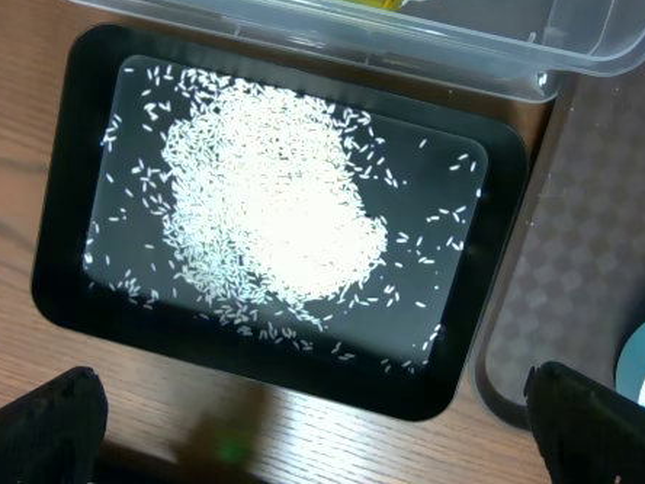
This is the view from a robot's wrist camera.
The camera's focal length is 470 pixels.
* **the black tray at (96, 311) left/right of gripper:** left
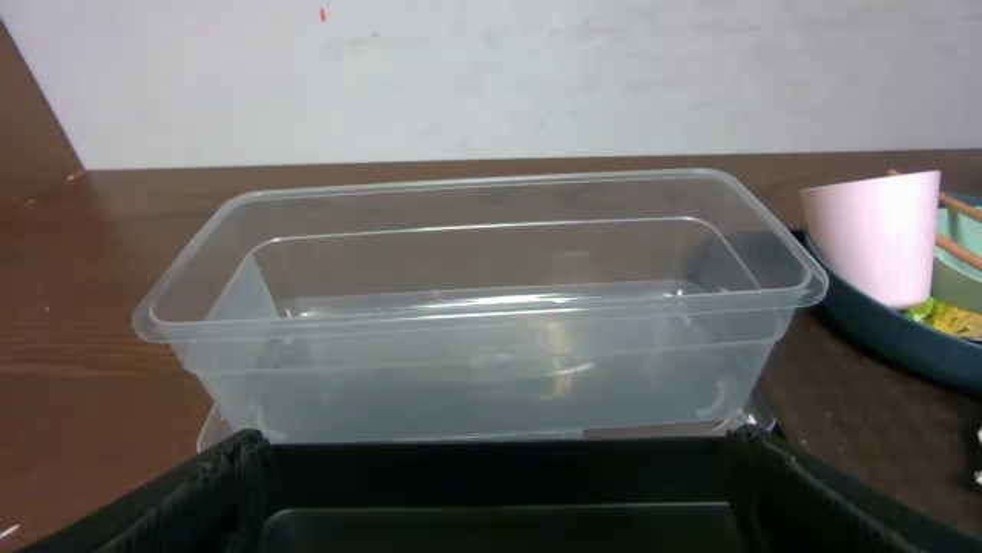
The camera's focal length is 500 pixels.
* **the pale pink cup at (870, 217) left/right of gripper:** right
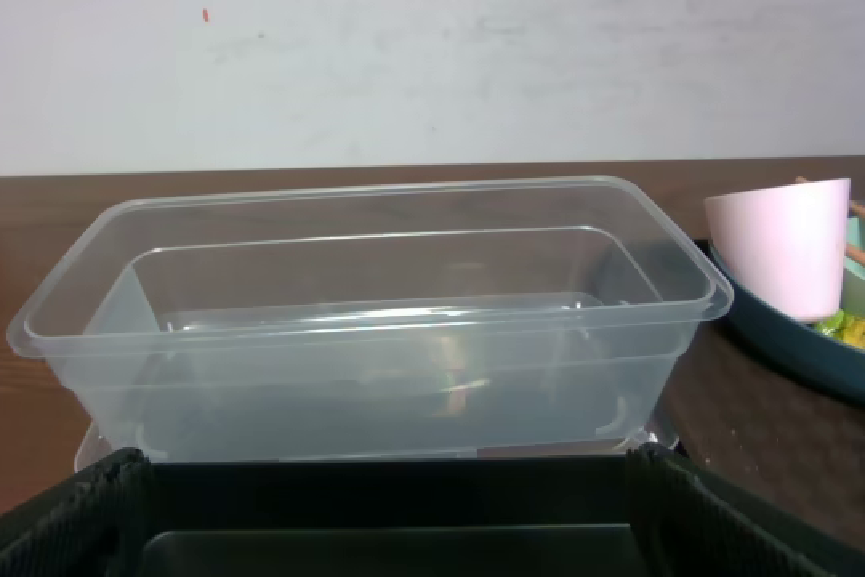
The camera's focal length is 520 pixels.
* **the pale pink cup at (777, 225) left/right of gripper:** right
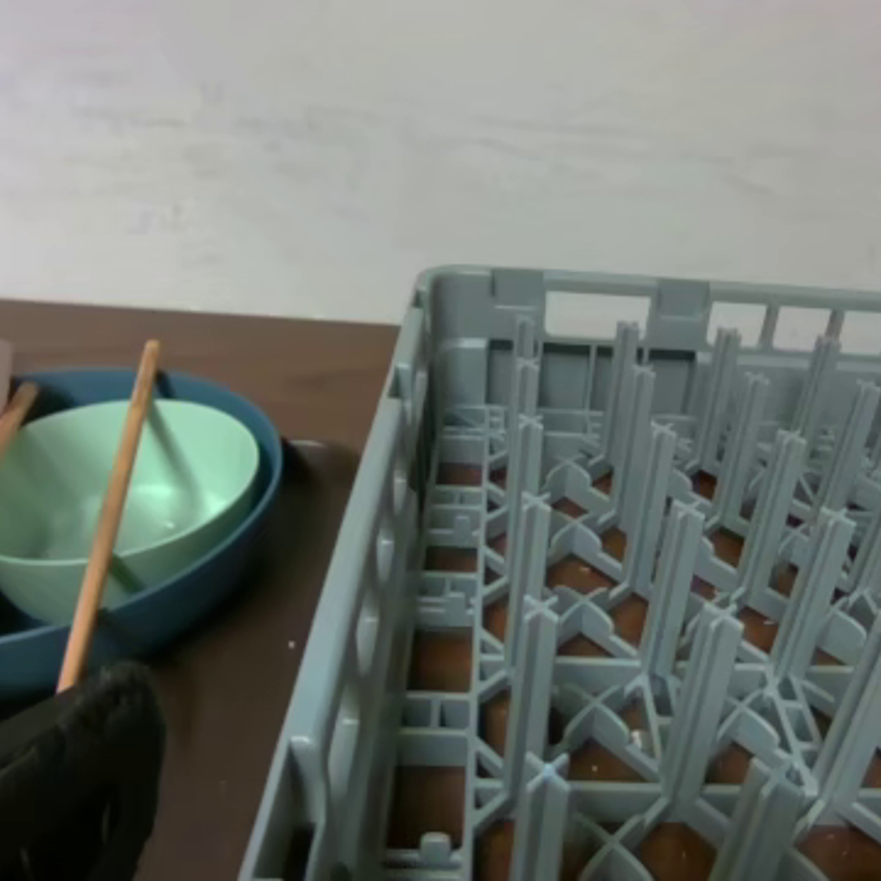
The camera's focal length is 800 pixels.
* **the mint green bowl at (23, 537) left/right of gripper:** left
